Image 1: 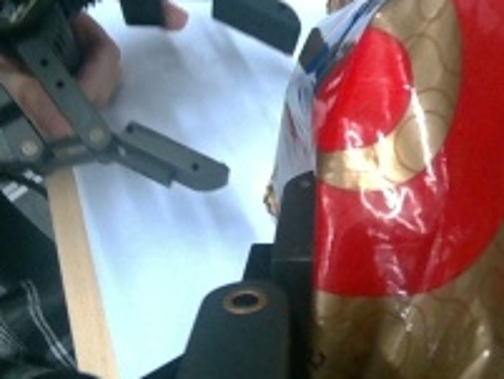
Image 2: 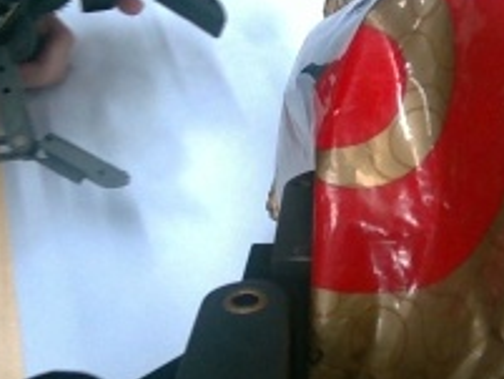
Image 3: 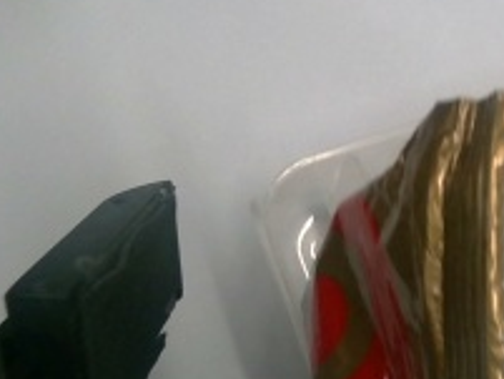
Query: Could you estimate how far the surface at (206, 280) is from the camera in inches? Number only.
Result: 10.0
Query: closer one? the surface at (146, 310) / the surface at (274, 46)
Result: surface at (146, 310)
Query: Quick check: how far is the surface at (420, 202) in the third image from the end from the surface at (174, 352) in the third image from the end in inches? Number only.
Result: 7.1
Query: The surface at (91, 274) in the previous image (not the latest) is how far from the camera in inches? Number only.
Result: 11.5
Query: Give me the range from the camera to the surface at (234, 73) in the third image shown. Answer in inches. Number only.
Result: 11.2
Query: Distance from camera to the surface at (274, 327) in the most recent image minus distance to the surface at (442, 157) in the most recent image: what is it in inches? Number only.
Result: 7.0
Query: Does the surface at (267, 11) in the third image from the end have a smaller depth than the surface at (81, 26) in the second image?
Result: yes
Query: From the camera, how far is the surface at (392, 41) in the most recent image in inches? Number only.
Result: 11.4
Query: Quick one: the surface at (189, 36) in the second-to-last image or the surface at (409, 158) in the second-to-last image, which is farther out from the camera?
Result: surface at (189, 36) in the second-to-last image
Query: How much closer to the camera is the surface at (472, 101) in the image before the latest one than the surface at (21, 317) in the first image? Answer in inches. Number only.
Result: 14.0
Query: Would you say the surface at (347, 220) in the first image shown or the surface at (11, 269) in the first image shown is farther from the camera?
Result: surface at (11, 269) in the first image shown
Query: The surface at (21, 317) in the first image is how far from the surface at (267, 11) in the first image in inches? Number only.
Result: 12.0
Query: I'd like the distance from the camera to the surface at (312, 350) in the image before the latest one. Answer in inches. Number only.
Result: 3.0
